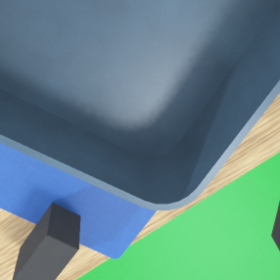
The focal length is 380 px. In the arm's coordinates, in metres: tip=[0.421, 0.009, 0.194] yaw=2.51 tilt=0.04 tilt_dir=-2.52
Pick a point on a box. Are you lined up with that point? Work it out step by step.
Box: pixel (49, 246)
Where the gripper would land: (96, 17)
Offset right in the image: about -0.048 m
Offset up in the image: about -0.225 m
Image right, in the arm's axes = (cos(yaw), sin(yaw)) = (cos(2.51), sin(2.51)) = (-0.807, 0.590)
Image up, in the arm's axes = (-sin(yaw), cos(yaw)) = (-0.590, -0.807)
Move = offset right * image right + offset up * image up = -0.048 * (-0.807, 0.590) + (-0.225) * (-0.590, -0.807) = (0.171, 0.153) m
Goal = tip + move = (0.421, 0.009) + (0.171, 0.153) = (0.592, 0.162) m
Length of the move = sqrt(0.171^2 + 0.153^2) = 0.229 m
Lined up (within 0.02 m)? 0.229 >= 0.02, so no
